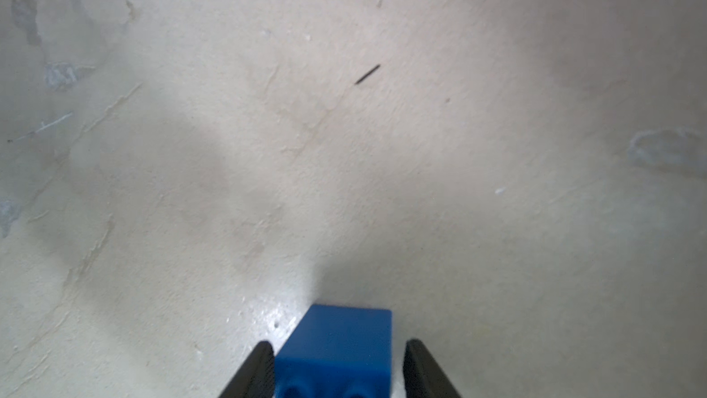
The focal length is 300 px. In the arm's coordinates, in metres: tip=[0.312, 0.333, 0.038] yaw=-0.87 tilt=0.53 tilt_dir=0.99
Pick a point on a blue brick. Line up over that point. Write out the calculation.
Blue brick: pixel (333, 375)
Going straight down, the gripper lands at: (340, 362)
Offset right in the image ≈ 0.000 m
Offset up in the image ≈ 0.005 m, ignoring height (the point only appears below the landing spot because of the viewpoint)
Image right, in the arm's axes = (cos(yaw), sin(yaw)) = (cos(-0.87), sin(-0.87)) = (0.645, -0.764)
Image up, in the arm's axes = (-sin(yaw), cos(yaw)) = (0.764, 0.645)
Move = offset right × image right + offset up × image up = 0.000 × (0.645, -0.764) + 0.005 × (0.764, 0.645) = (0.004, 0.003) m
New position = tip + move = (0.312, 0.333) + (0.004, 0.003) = (0.316, 0.336) m
Length of the move = √(0.004² + 0.003²) = 0.005 m
Lined up to begin with (within 0.02 m)? 0.005 < 0.02, so yes
